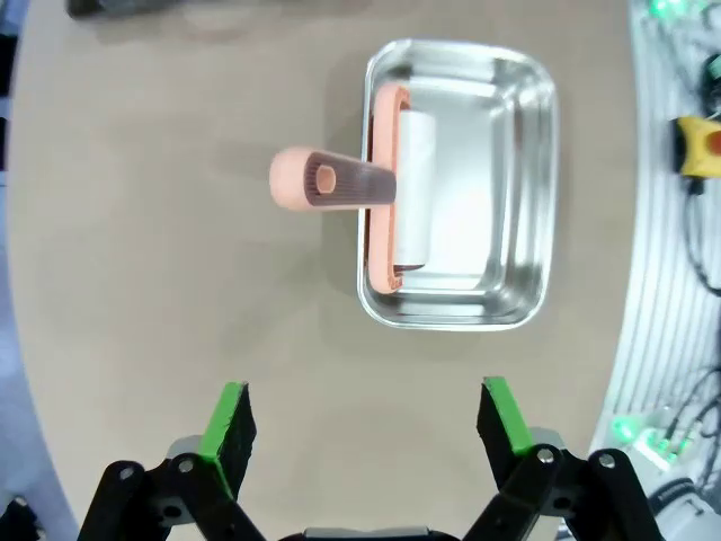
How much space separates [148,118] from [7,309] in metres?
1.47

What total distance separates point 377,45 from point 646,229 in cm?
42.8

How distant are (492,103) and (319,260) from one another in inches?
7.15

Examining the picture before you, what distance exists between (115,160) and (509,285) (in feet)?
1.09

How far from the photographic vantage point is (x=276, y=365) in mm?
322

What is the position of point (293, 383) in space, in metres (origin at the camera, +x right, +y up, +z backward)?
(-0.055, -0.088, -0.326)

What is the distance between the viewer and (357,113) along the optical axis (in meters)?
0.29

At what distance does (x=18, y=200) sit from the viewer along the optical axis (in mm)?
290

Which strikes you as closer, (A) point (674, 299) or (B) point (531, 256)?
(B) point (531, 256)

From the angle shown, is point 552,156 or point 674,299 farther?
point 674,299

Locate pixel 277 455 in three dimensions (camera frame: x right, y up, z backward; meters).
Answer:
(-0.074, -0.161, -0.339)

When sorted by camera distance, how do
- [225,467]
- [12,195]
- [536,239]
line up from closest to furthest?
[225,467] < [536,239] < [12,195]

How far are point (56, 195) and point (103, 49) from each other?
137mm

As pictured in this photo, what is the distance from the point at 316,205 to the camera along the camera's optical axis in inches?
5.80

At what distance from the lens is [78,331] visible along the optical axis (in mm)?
315

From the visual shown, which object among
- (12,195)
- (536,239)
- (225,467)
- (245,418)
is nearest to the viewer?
(225,467)

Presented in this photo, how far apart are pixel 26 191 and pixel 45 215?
37 millimetres

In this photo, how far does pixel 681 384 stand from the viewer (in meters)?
0.50

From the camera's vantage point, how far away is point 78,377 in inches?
12.73

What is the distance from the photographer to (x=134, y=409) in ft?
1.08

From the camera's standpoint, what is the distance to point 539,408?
33.6 centimetres

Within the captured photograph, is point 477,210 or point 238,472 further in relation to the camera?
point 477,210

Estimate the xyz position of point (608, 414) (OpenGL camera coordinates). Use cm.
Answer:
(36.7, -20.3, -50.2)
